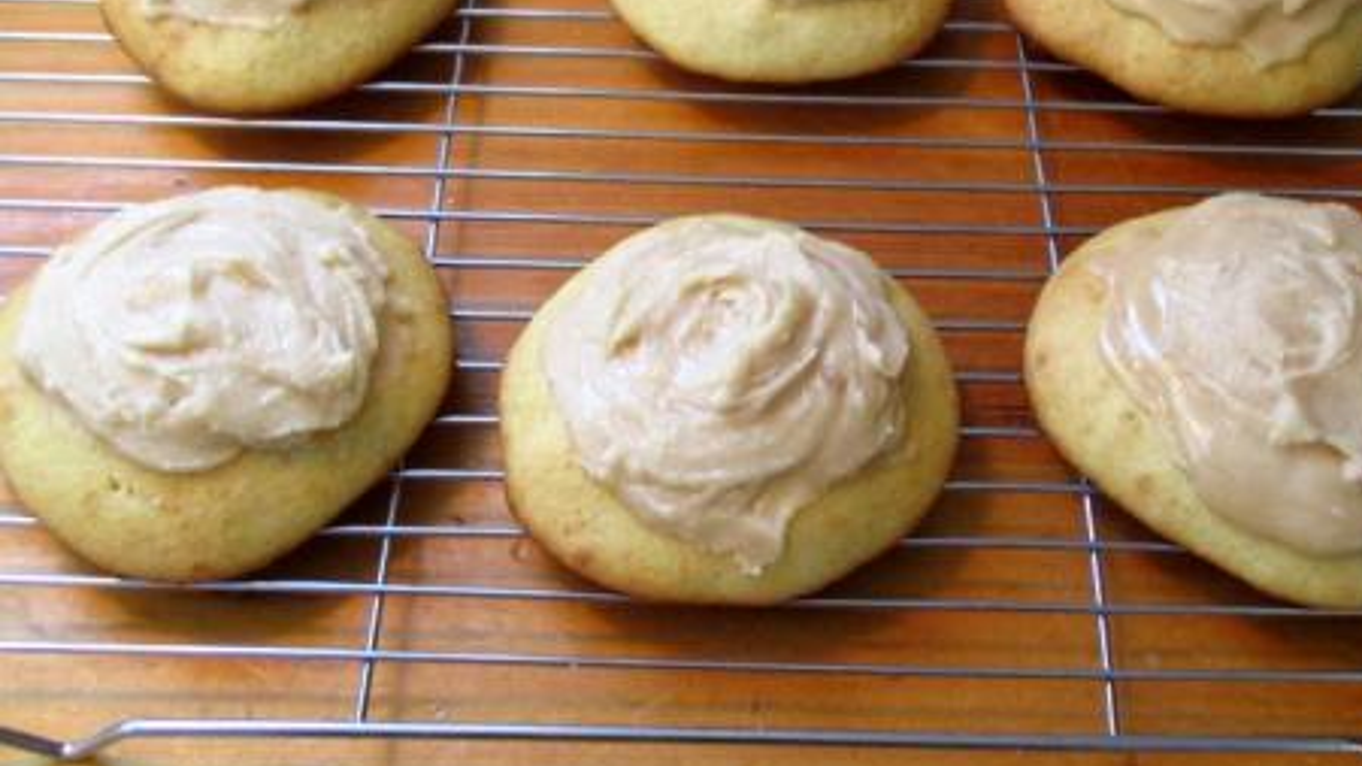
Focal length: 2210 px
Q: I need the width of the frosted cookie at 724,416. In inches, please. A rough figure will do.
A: 4
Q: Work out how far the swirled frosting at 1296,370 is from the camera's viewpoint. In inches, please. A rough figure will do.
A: 18
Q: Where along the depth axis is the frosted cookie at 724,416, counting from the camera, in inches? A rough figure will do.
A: 17
